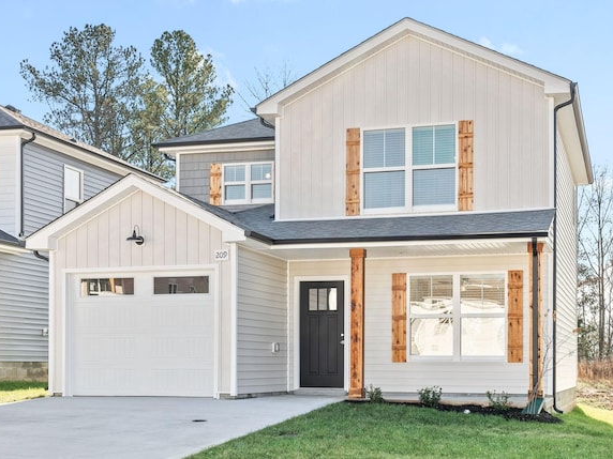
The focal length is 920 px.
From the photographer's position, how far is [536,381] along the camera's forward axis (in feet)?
46.2

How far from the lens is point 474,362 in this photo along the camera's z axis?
15259 mm

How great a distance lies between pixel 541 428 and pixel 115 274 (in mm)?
7349

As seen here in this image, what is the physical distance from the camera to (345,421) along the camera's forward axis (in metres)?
12.0

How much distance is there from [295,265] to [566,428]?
19.1 ft

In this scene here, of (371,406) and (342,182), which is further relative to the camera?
(342,182)

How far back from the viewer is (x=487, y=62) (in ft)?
51.4

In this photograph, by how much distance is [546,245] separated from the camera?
14181mm

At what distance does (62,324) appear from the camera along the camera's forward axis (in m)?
15.6

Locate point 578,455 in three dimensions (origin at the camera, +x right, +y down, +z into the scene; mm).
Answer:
(2991, 2490, 10124)

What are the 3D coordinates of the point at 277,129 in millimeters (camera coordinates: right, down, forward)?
(-539, -1823, 16864)

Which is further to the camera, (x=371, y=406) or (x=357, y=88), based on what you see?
(x=357, y=88)

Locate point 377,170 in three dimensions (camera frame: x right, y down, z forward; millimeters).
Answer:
(1243, -1028, 16069)

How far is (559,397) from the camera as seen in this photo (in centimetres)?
1653

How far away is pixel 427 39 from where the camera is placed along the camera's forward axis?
1605cm

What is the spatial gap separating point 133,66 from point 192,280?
802 inches

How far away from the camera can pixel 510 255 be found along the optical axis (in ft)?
50.1

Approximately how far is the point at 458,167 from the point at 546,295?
261 centimetres

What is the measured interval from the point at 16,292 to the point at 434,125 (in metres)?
10.6

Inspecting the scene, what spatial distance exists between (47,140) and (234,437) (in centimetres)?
1310

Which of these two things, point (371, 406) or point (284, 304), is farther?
point (284, 304)
